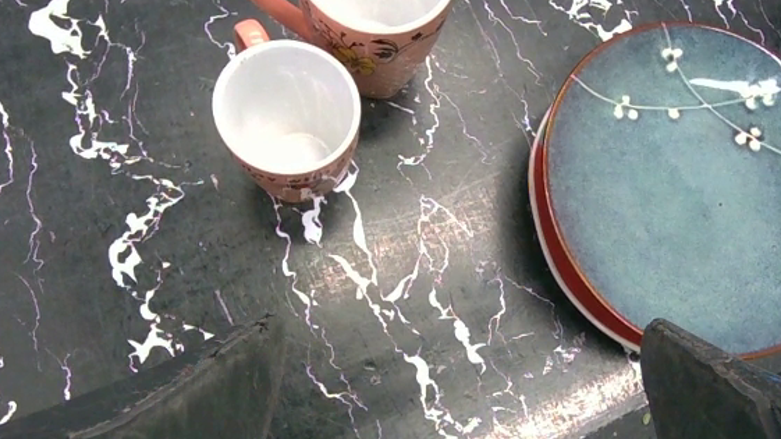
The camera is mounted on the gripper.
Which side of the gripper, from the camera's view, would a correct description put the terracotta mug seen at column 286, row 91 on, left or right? left
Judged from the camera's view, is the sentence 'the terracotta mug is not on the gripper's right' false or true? true
